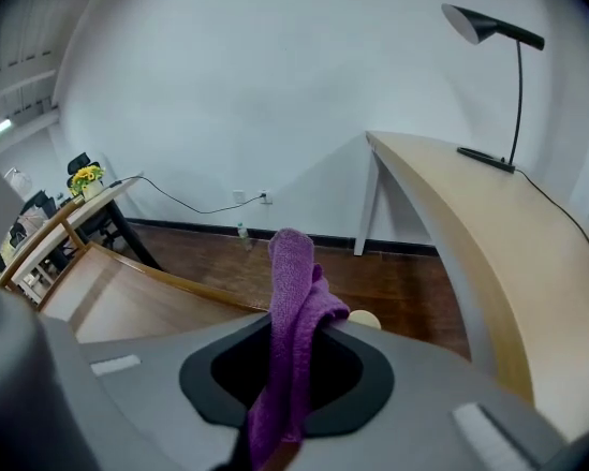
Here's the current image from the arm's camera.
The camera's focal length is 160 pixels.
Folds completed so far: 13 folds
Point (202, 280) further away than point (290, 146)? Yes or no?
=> Yes
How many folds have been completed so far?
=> So far, 13 folds have been completed.
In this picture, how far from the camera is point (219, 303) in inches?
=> 6.3 inches, roughly.
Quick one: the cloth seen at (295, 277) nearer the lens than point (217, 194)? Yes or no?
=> Yes
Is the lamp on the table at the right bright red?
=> No, the lamp on that table is black.
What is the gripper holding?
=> a purple cloth
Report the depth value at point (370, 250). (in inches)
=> It's 39.2 inches away.
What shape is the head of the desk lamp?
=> roughly a cone
